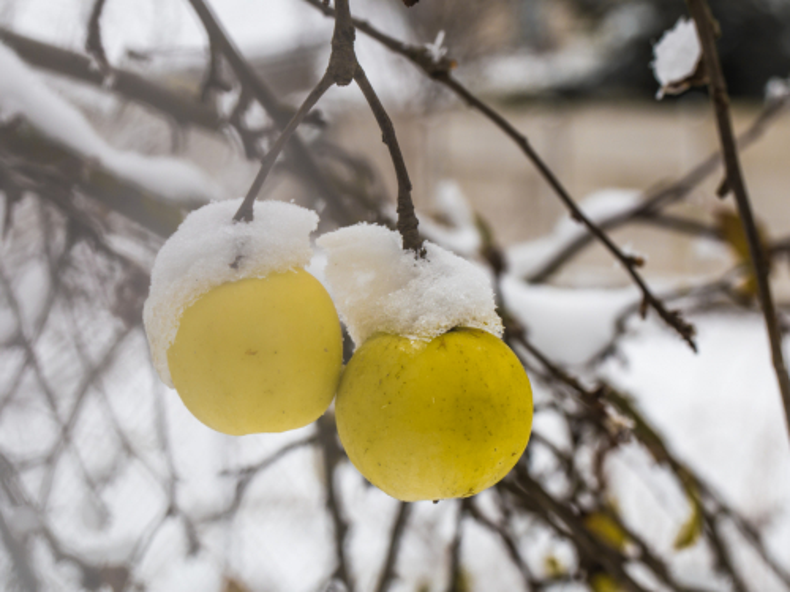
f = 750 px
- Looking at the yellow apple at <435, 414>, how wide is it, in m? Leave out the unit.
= 0.062
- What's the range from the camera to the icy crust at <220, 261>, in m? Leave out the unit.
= 0.245
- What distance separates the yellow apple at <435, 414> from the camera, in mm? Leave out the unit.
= 232
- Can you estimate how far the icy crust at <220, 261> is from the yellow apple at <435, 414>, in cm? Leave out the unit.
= 8.6
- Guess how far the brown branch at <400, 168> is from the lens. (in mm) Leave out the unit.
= 245
